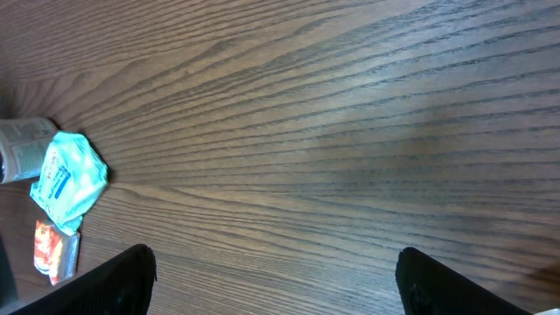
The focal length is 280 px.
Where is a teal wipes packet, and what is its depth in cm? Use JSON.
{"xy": [66, 191], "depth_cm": 30.8}
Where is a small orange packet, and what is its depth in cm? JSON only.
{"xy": [55, 253], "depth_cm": 34.3}
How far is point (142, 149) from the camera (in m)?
0.275
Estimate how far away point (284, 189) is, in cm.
21.4
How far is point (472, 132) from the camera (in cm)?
15.5
